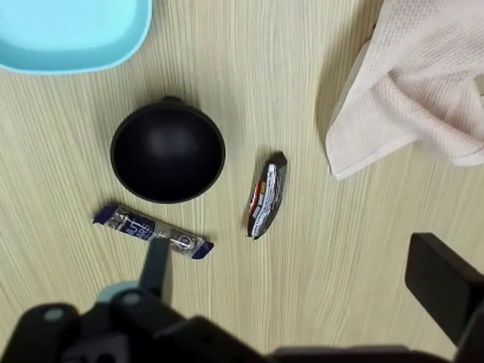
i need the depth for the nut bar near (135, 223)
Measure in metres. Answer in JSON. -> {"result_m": 0.563}
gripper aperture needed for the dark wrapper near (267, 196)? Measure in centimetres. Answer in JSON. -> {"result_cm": 3.8}
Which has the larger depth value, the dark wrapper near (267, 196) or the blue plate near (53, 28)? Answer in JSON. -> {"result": "dark wrapper"}
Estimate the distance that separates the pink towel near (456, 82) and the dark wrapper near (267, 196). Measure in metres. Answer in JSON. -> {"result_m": 0.250}
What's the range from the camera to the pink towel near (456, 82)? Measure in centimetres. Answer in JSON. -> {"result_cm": 49.6}
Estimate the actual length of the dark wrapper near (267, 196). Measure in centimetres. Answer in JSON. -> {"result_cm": 12.1}
